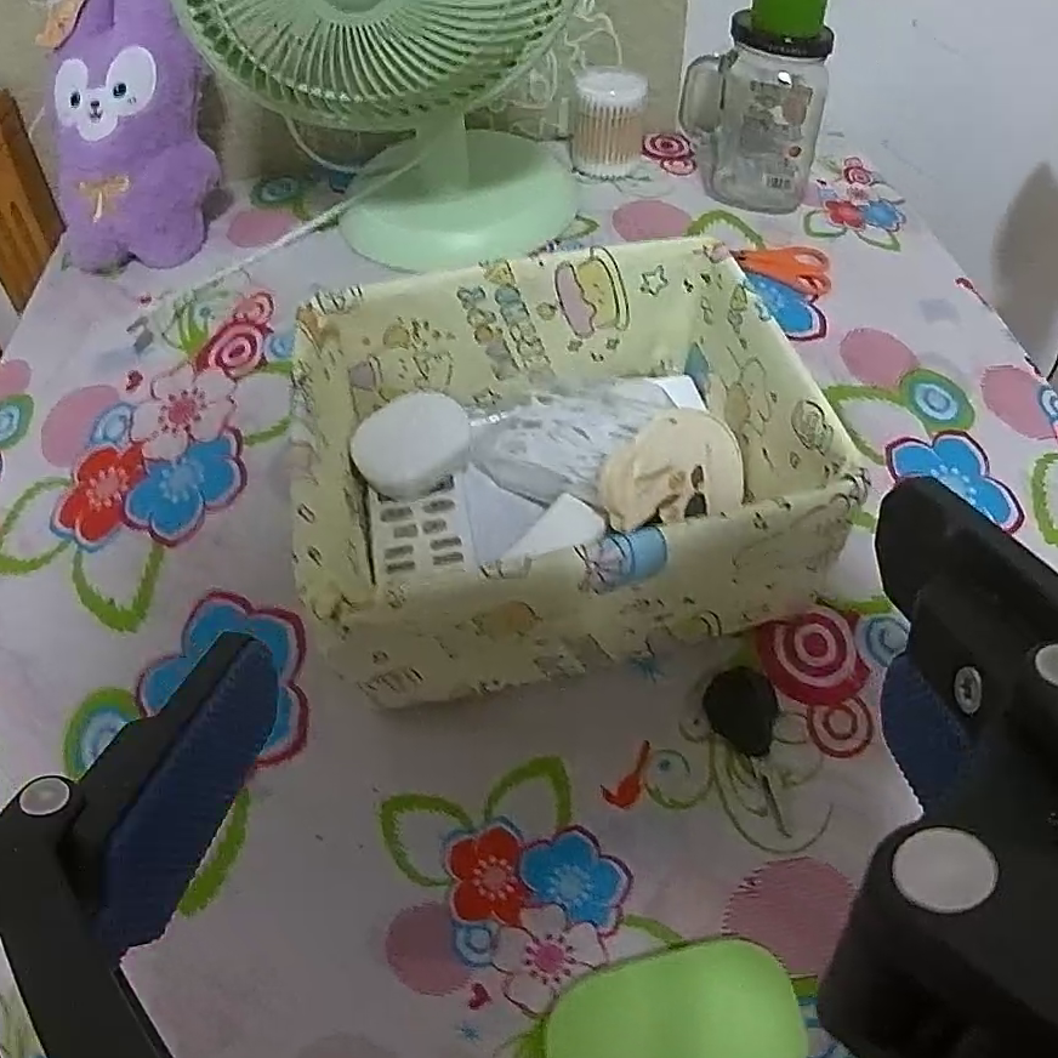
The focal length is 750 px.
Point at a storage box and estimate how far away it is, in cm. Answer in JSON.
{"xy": [494, 333], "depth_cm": 34.3}
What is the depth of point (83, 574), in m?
0.324
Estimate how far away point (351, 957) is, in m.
0.221
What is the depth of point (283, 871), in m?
0.242
